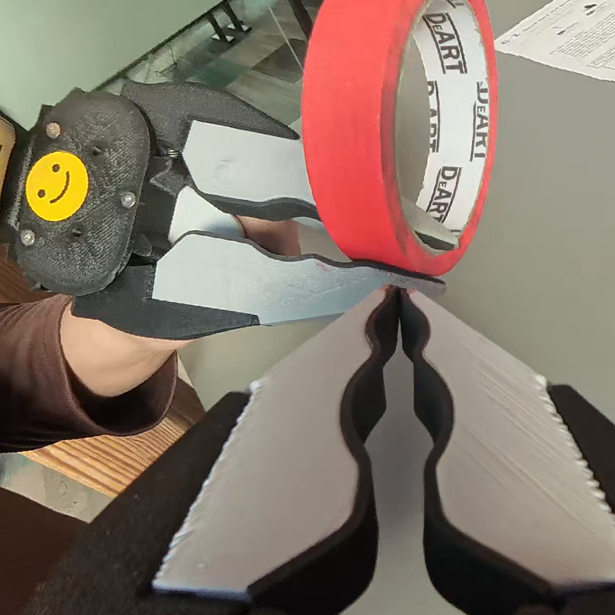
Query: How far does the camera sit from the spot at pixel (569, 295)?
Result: 0.270 m
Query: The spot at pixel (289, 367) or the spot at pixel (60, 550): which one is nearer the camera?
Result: the spot at pixel (289, 367)
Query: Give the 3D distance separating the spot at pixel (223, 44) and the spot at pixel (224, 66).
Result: 0.470 m
